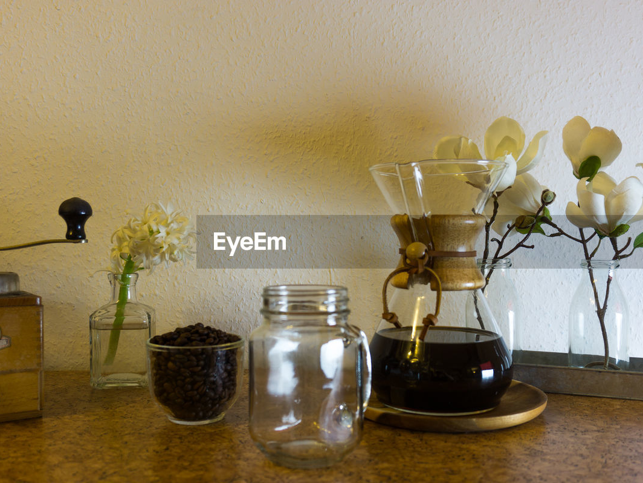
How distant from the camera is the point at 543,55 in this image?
0.91m

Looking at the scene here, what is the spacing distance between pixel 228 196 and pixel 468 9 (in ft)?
1.62

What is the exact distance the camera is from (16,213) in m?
0.91

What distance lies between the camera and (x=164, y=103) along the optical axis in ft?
3.04

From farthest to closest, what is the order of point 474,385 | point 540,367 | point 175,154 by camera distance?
point 175,154 → point 540,367 → point 474,385

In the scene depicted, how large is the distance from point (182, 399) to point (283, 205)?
386 mm

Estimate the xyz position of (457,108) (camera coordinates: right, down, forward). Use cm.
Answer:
(22, -22, 92)

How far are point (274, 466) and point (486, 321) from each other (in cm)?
31

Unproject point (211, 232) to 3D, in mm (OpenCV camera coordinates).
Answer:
(-182, -15, 931)

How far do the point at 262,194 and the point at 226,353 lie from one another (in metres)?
0.34

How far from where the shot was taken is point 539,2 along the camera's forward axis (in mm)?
909

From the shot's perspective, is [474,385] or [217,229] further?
[217,229]

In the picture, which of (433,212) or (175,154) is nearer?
(433,212)

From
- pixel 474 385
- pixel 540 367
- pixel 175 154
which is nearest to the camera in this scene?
pixel 474 385

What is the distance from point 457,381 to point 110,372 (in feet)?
1.65

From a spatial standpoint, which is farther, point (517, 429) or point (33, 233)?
point (33, 233)

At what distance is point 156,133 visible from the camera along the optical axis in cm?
93

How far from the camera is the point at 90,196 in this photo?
0.92 m

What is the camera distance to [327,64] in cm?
93

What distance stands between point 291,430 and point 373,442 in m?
0.09

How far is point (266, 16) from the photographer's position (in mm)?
927

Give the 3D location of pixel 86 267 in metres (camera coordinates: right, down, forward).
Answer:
(-0.39, 0.04, 0.92)

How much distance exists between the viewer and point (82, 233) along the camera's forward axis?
73 cm
